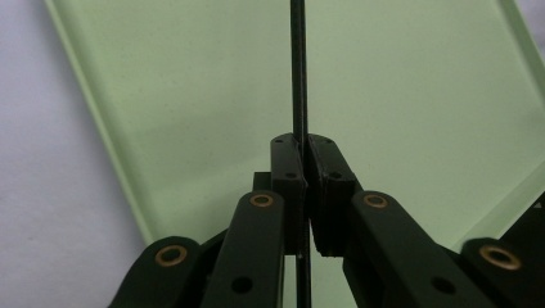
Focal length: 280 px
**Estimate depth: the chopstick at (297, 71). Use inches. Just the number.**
4.0

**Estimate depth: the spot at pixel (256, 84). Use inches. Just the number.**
5.9

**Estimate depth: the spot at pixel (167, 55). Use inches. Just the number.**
5.3

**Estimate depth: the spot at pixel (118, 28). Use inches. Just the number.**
5.0

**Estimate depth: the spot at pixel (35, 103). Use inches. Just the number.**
4.5

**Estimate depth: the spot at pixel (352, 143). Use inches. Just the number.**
6.7

